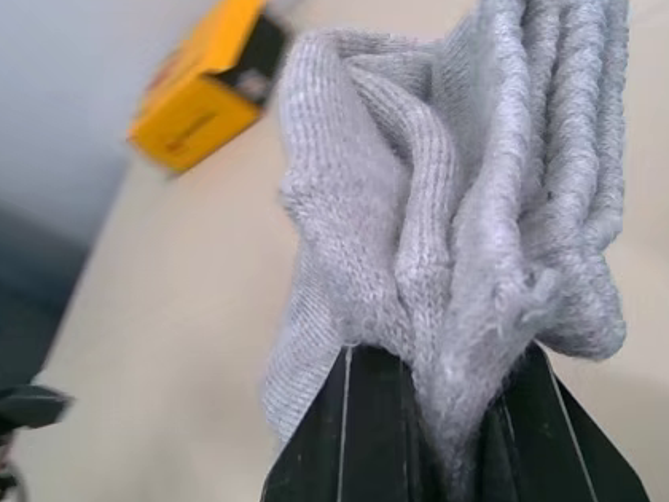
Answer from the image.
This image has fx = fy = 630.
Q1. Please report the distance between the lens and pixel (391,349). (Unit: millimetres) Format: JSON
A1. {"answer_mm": 72}

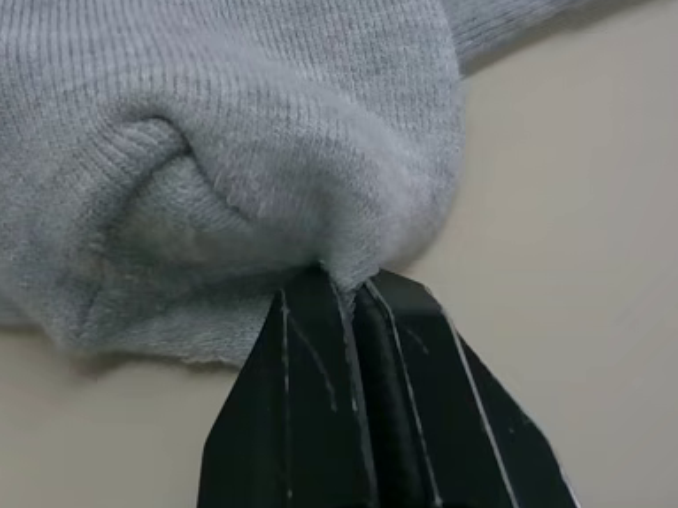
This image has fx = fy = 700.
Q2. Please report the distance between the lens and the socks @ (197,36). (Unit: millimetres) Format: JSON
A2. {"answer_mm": 91}

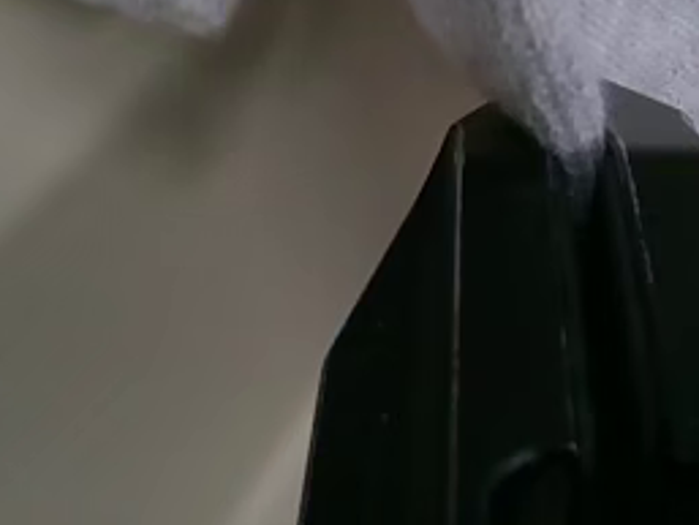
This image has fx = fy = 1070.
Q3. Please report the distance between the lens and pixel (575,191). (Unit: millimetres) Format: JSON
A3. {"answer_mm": 74}

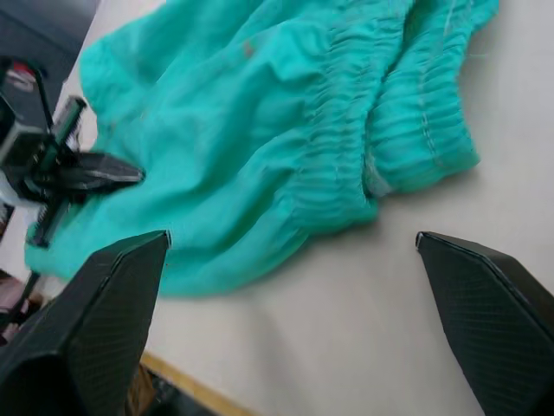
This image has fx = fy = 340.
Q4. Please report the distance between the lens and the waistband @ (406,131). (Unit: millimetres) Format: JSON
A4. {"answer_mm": 97}

